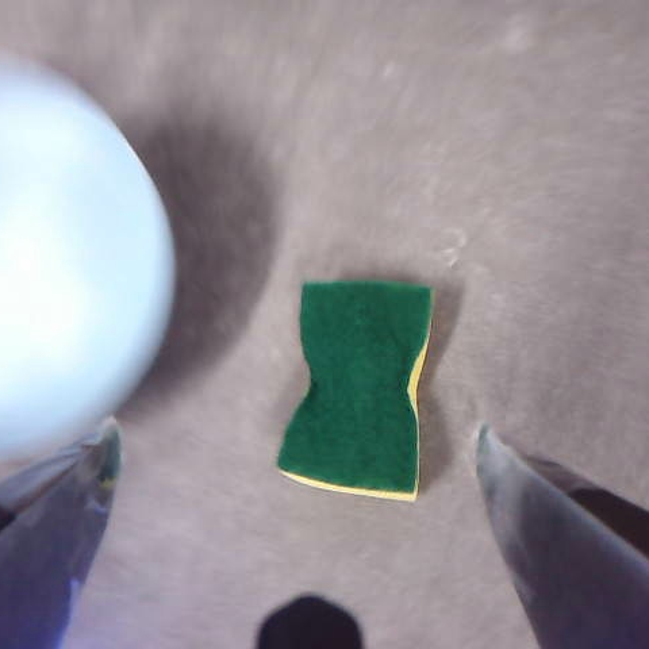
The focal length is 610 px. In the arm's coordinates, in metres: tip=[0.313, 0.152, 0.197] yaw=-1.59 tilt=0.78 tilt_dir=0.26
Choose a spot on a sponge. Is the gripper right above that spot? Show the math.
Sponge: at (350, 442)
Spot straight below the gripper: (396, 508)
Gap right in the picture ≈ -0.016 m
Gap up in the picture ≈ 0.027 m
Picture right, in the arm's axes = (cos(yaw), sin(yaw)) = (cos(-1.59), sin(-1.59)) = (-0.019, -1.000)
Picture up, in the arm's axes = (-sin(yaw), cos(yaw)) = (1.000, -0.019)
Move = gap right × picture right + gap up × picture up = -0.016 × (-0.019, -1.000) + 0.027 × (1.000, -0.019) = (0.027, 0.015) m
New position = tip + move = (0.313, 0.152) + (0.027, 0.015) = (0.340, 0.167) m
Distance to move = √(0.027² + 0.015²) = 0.031 m
Lined up (within 0.02 m)? 0.031 ≥ 0.02, so no
